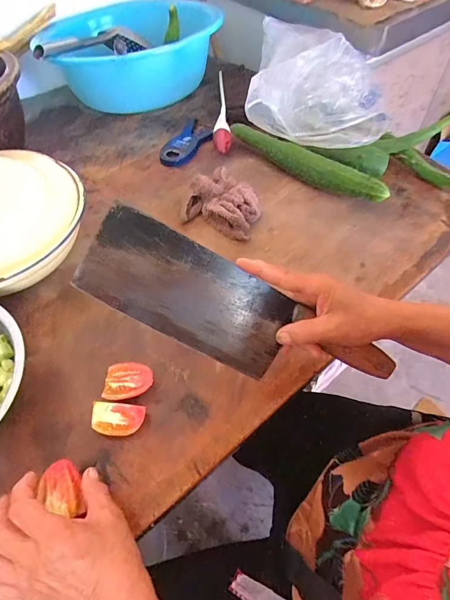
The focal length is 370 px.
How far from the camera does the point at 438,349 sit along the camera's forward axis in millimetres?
378

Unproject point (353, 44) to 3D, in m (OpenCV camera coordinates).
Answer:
(0.231, -0.459, 0.662)

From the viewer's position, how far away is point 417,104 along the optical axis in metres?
0.965

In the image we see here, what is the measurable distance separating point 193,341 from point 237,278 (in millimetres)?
77

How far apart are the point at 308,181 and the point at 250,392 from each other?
0.355 m

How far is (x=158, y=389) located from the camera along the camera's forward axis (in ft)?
1.450

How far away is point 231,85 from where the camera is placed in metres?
0.764

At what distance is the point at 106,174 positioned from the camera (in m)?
0.637

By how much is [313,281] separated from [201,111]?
1.896ft

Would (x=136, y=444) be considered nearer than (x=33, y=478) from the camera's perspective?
No

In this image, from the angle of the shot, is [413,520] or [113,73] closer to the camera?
[413,520]

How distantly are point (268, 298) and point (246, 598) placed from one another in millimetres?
346

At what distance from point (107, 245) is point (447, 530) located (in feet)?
1.085

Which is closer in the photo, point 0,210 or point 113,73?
point 0,210

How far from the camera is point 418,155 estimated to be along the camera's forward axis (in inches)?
23.59

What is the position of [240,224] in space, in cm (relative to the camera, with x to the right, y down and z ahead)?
(2.2, -10.9, 53.6)

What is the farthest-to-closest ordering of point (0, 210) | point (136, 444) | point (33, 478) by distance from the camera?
point (0, 210), point (136, 444), point (33, 478)

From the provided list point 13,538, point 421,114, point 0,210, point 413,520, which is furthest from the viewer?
point 421,114

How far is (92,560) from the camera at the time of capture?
296 mm

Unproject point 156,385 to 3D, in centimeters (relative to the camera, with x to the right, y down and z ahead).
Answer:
(-8.0, 10.1, 44.3)

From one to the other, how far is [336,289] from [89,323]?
312 millimetres

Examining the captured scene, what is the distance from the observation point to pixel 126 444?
1.335 feet

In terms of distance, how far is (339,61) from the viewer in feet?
2.114
